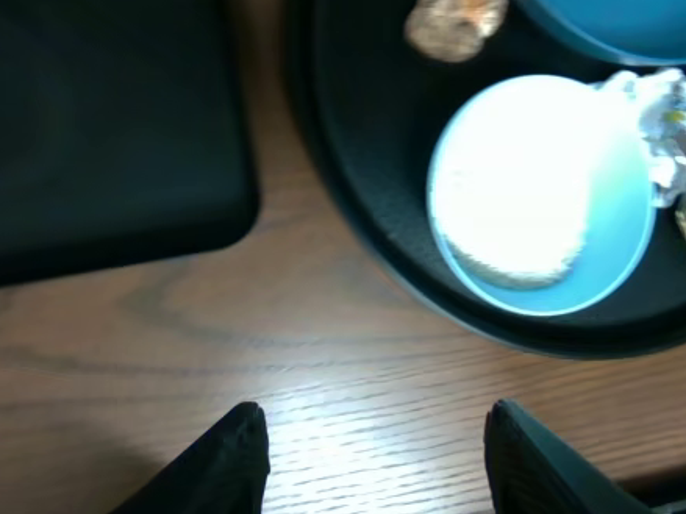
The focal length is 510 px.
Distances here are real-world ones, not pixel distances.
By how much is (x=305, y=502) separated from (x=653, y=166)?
0.273m

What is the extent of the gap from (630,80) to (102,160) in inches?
11.60

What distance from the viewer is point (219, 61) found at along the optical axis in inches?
10.89

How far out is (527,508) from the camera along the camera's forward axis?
0.074 metres

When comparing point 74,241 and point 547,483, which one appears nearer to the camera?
point 547,483

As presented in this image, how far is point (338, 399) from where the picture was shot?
29.1 cm

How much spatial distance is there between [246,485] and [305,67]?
240 mm

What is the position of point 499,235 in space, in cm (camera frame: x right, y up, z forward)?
(8.7, 1.2, 27.6)

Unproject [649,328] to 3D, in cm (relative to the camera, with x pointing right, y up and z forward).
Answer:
(18.7, -4.4, 29.7)

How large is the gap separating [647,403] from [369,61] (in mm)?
269

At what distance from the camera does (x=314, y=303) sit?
0.287 m

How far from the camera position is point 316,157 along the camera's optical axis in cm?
27.4

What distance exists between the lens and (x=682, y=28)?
10.77 inches

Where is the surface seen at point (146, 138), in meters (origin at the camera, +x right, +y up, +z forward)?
(-0.104, 0.063, 0.276)

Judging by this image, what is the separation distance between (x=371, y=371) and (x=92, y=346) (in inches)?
5.94

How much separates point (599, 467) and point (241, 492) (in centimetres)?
30.0

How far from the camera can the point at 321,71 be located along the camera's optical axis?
0.278 m

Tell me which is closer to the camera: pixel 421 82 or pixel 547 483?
pixel 547 483

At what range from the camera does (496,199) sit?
27.7 centimetres

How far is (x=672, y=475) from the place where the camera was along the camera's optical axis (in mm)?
310
